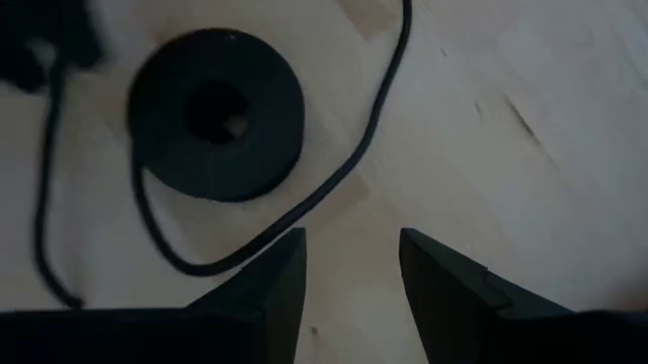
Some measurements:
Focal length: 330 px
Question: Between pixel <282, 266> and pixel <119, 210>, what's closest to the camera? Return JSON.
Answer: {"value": "pixel <282, 266>"}

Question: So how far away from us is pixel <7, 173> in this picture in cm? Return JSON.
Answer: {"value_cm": 15.3}

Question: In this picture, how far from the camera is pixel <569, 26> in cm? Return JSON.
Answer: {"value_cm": 17.6}

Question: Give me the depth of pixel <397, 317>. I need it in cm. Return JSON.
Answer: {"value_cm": 16.0}

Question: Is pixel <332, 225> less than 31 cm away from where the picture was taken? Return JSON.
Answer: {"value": true}

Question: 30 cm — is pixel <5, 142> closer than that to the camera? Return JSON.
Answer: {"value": true}

